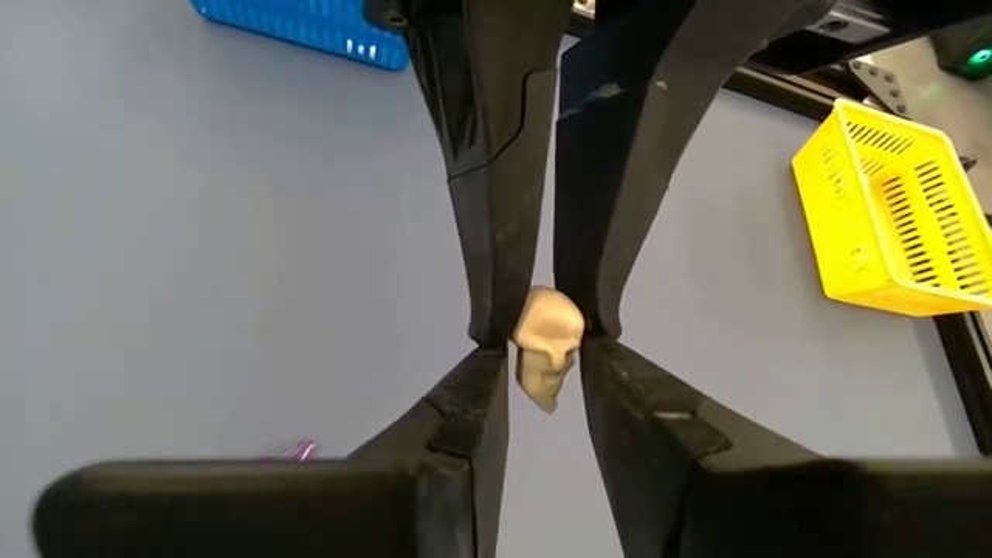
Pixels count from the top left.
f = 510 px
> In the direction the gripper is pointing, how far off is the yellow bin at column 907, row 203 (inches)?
Roughly 12.1 in.
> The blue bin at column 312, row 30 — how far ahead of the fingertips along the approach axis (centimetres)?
Around 23.8 cm forward.
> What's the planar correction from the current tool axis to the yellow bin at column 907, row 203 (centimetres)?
The sideways and vertical offset from the gripper's axis to the yellow bin at column 907, row 203 is 32.3 cm right and 3.0 cm down.
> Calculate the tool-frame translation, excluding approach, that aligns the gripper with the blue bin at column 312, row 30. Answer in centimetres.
The in-plane displacement from the gripper axis to the blue bin at column 312, row 30 amounts to 12.2 cm left and 9.0 cm up.
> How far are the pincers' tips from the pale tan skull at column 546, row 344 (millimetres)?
Around 11 mm to the pale tan skull at column 546, row 344.
